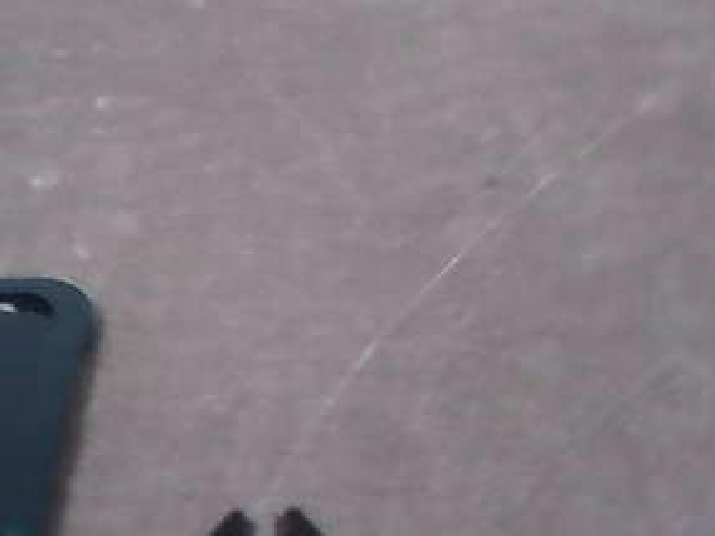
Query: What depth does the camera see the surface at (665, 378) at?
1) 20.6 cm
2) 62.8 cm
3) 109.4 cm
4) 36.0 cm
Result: 4
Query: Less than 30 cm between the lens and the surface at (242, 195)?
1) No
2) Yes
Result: 1
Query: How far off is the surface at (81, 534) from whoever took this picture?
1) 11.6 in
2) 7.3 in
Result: 1
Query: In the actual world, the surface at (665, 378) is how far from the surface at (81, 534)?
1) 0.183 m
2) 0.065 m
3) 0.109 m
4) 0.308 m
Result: 1
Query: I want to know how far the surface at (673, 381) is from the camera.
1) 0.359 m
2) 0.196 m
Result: 1
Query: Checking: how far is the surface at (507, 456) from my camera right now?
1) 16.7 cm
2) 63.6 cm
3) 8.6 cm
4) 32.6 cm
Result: 4
